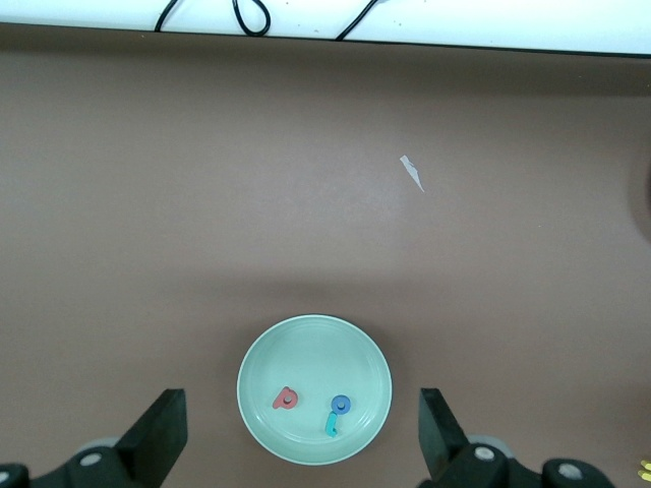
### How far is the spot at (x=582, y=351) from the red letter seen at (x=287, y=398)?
40.1 centimeters.

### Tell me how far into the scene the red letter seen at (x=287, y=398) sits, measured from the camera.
52.2 centimeters.

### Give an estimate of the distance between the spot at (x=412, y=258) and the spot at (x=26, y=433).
57.0 centimeters.

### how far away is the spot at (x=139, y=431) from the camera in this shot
11.8 centimeters.

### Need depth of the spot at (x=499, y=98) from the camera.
50.8 centimeters.

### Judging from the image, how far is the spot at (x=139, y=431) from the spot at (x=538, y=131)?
55.4 centimeters.

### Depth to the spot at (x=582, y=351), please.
52.6 centimeters.

